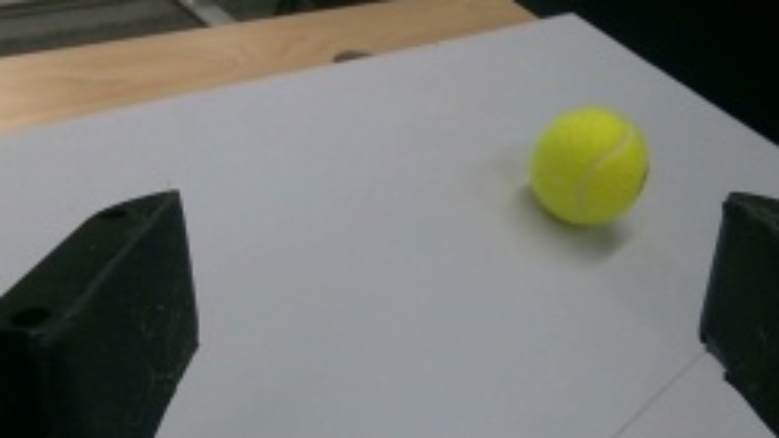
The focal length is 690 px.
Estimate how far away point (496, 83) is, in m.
0.513
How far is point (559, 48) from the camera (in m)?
0.598
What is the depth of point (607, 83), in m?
0.571
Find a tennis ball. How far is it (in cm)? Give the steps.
Position in the image: (591, 162)
Opposite edges: (528, 167), (648, 167)
Size in the image = 648 - 528 = 120 px
Real size: about 6.5 cm
Depth = focal length * real size / size in the image = 690 * 6.5 / 120 = 37.4 cm
